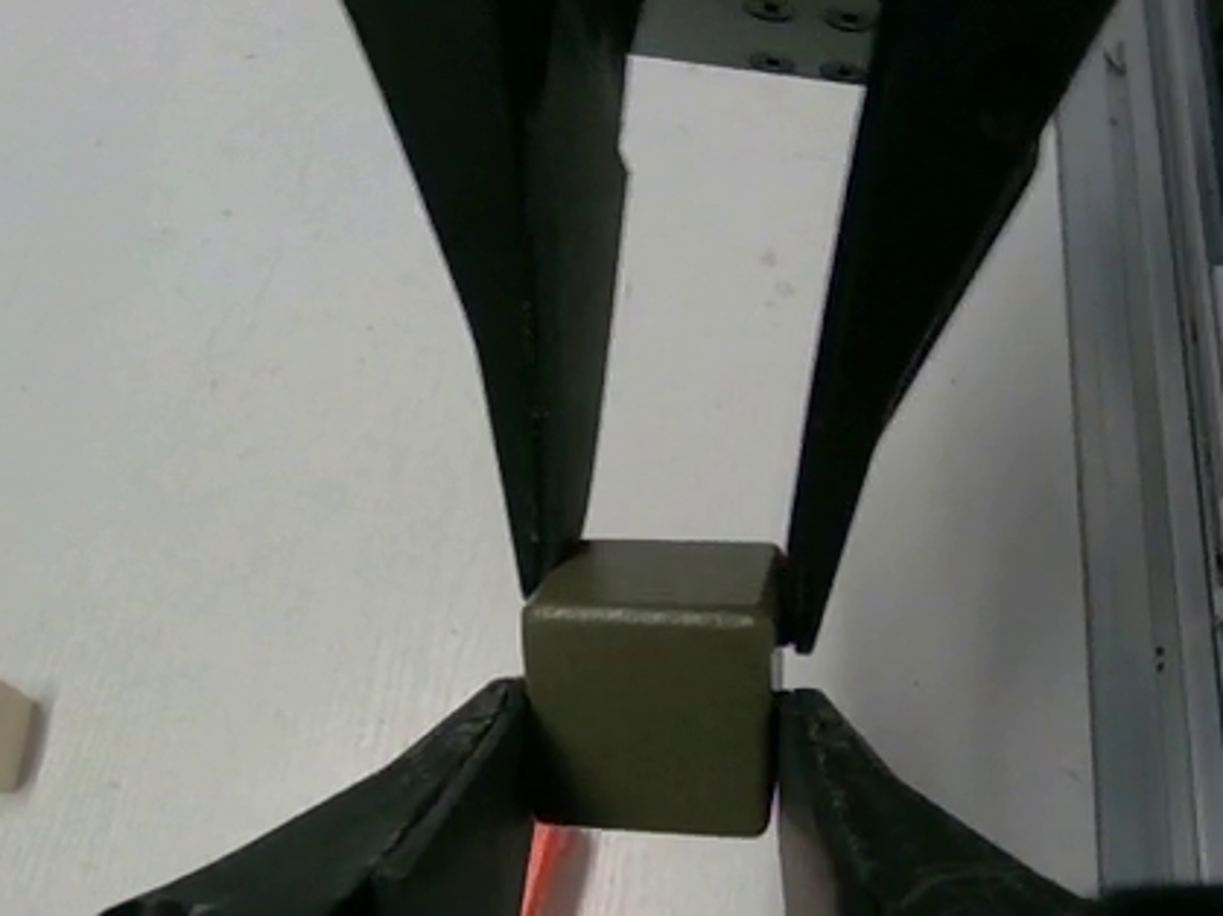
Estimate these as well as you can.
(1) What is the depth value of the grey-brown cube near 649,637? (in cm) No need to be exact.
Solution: approximately 13 cm
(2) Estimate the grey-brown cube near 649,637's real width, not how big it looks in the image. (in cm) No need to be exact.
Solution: approximately 3 cm
